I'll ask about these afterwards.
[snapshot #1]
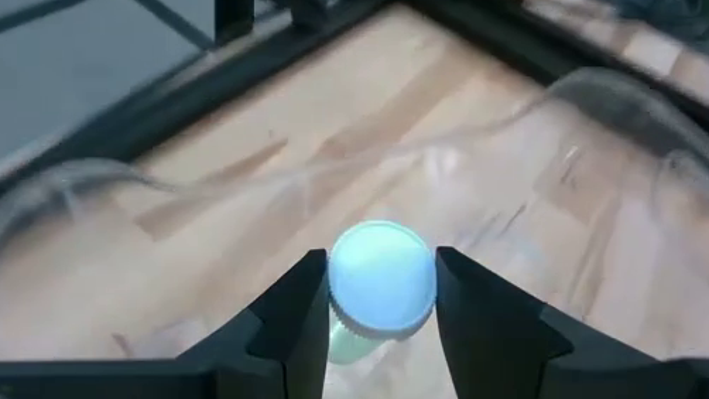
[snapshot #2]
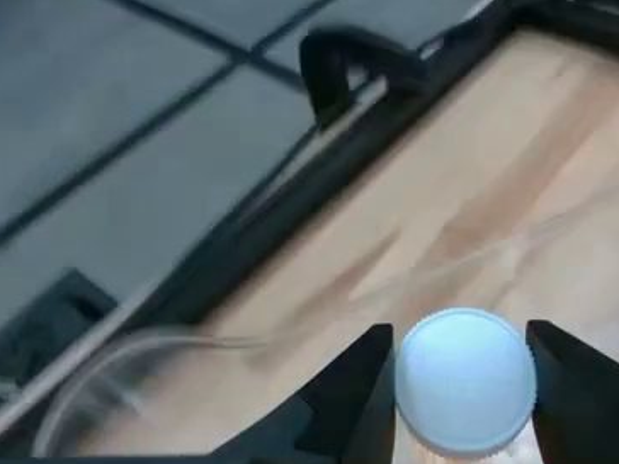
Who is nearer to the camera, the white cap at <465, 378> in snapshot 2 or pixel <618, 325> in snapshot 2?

white cap at <465, 378> in snapshot 2

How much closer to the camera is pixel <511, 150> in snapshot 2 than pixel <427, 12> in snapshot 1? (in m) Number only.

0.090

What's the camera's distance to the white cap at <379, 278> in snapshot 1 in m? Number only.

0.106

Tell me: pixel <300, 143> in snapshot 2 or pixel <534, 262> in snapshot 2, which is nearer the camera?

pixel <534, 262> in snapshot 2

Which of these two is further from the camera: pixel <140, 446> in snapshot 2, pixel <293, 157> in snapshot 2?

pixel <293, 157> in snapshot 2

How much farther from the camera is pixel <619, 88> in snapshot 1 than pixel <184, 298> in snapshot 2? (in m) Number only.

0.092

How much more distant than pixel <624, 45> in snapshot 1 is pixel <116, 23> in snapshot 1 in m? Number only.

1.084

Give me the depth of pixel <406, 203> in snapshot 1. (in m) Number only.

0.280

